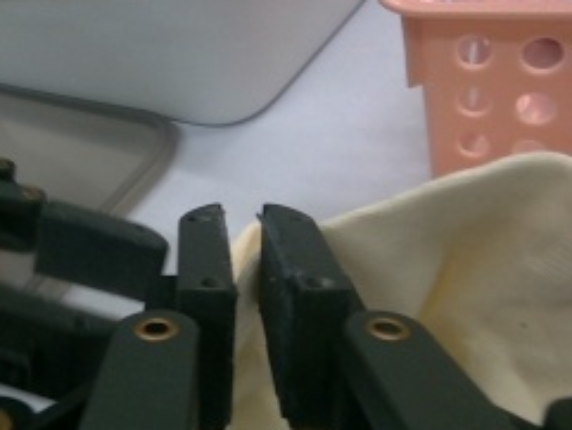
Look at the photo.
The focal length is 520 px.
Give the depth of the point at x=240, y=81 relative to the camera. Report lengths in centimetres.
24.3 cm.
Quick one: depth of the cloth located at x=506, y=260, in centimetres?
12.9 cm.
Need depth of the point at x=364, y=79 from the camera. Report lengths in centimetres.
26.5 cm.
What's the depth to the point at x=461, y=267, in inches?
4.9 in.
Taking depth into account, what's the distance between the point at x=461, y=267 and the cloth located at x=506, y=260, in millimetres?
12 mm.
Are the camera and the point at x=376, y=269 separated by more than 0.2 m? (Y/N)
N.
